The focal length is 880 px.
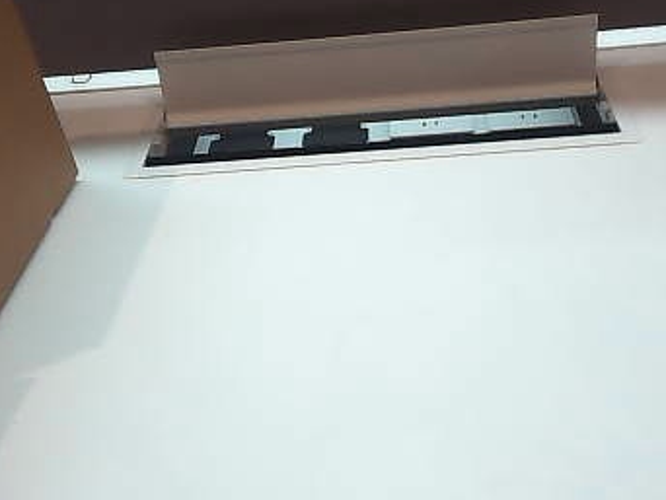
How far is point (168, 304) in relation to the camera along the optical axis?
1.851ft

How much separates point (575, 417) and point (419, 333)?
10.2cm

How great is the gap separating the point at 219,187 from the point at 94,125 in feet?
0.56

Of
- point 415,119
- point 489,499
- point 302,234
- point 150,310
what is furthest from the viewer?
point 415,119

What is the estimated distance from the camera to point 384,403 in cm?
47.8

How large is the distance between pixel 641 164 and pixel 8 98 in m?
0.44

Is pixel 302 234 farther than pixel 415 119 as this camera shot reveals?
No

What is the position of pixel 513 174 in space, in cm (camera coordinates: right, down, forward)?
(13.1, -5.5, 64.1)

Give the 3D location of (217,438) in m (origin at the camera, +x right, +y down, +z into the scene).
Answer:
(-0.061, 0.100, 0.472)

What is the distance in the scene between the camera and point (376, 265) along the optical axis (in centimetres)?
57.4

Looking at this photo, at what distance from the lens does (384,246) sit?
0.59 metres

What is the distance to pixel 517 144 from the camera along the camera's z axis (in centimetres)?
67.2

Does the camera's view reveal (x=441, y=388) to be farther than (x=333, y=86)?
No

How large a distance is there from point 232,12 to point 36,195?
0.810 feet

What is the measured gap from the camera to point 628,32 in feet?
2.59

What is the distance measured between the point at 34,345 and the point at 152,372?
85 mm

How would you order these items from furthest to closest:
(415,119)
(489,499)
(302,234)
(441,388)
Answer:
(415,119) > (302,234) > (441,388) > (489,499)

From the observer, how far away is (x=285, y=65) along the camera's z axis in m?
0.75

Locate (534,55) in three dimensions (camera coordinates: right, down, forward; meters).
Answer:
(0.168, -0.162, 0.731)

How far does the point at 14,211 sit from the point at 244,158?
0.18m

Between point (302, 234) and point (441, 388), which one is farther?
point (302, 234)

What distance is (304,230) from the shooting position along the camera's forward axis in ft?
2.01

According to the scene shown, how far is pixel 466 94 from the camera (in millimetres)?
748
